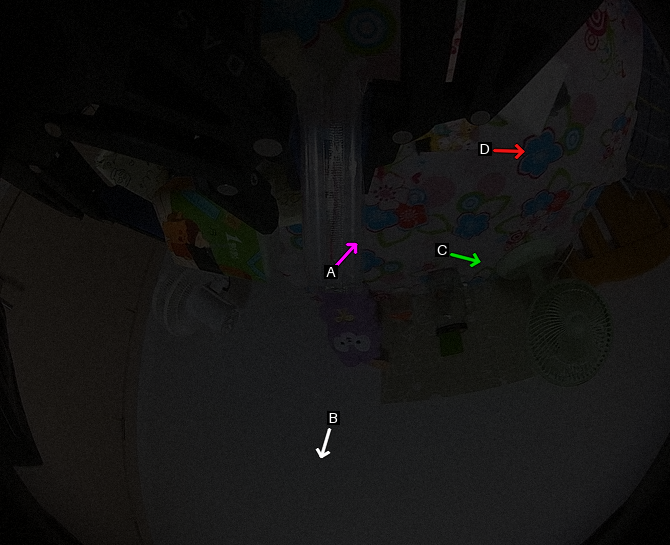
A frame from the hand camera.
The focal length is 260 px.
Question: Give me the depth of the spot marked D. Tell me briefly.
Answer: It's roughly 10.1 inches from the lens.

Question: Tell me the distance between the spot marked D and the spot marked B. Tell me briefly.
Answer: Close to 31.1 inches.

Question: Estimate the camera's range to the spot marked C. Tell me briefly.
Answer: About 20.2 inches.

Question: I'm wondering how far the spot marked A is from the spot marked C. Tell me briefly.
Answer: Roughly 20.4 inches in a straight line.

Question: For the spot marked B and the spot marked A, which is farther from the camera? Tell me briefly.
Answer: It's the spot marked B.

